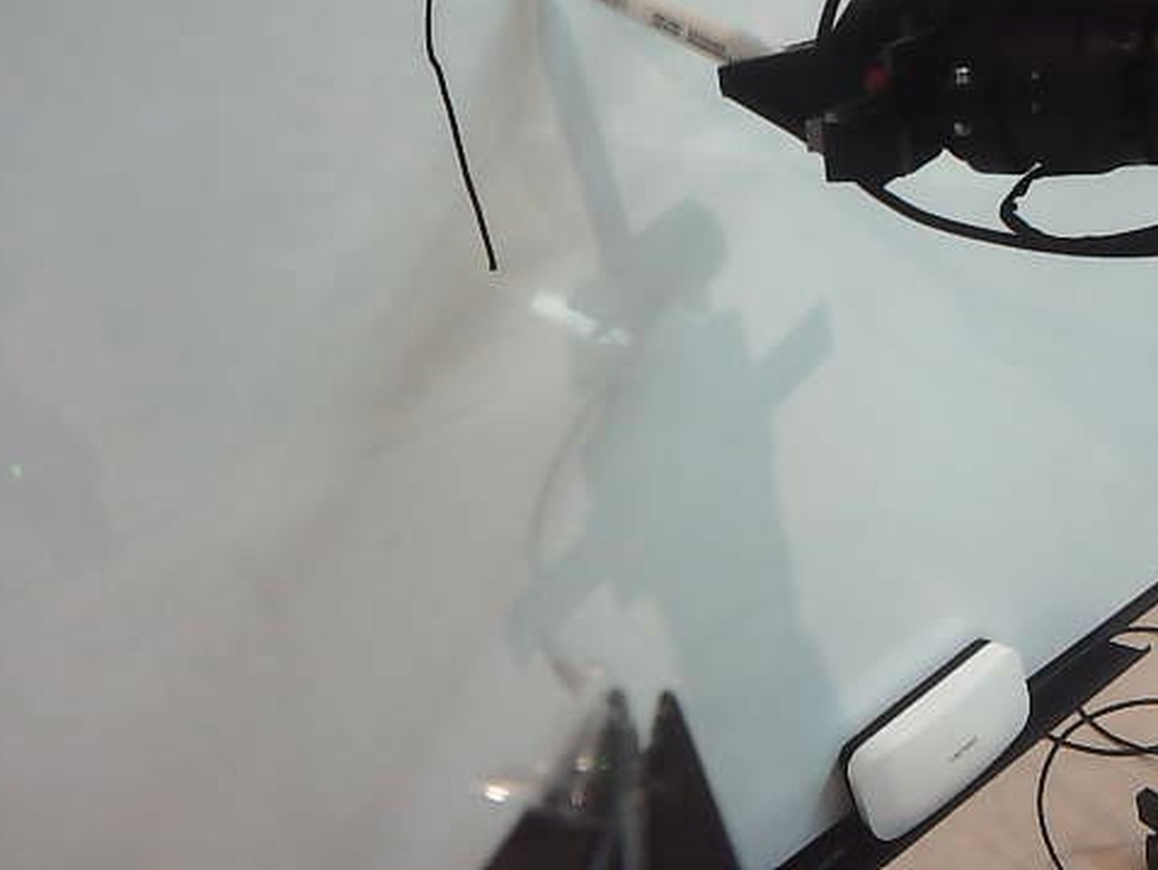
length (the white eraser) - 5.1 inches.
measured distance the whiteboard at (311, 483) to the pen at (643, 3) - 9.5 inches.
the white eraser span across - 2.4 inches.
